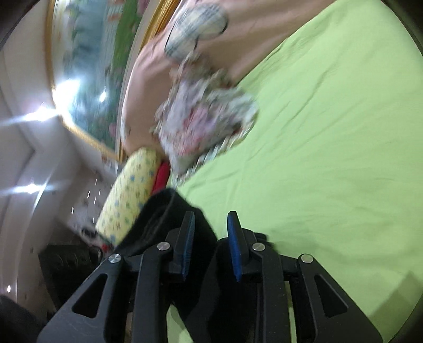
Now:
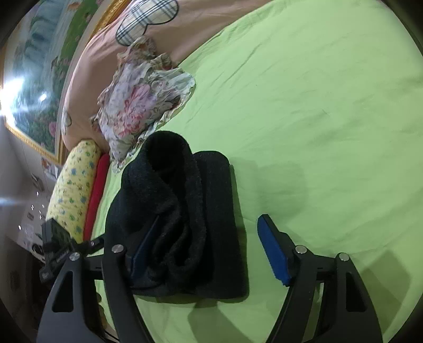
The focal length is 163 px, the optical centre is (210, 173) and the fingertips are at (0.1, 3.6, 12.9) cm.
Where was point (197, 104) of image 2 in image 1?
[259, 140]
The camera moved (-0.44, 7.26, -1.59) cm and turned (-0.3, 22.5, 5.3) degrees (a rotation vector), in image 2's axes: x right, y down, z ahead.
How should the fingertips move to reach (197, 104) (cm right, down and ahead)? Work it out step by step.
Same point in image 1: (259, 140)
Lens distortion: too large to triangulate
Depth by eye ≈ 29.5 cm
Right of the camera ≈ -2.6 cm
Down from the camera ≈ -13.6 cm
Offset = (right, down, depth) - fingertips = (-2.6, -13.6, 29.5) - (0.1, 3.6, 12.9) = (-2.7, -17.2, 16.6) cm
If I closed now, would that point be between the fingertips? no
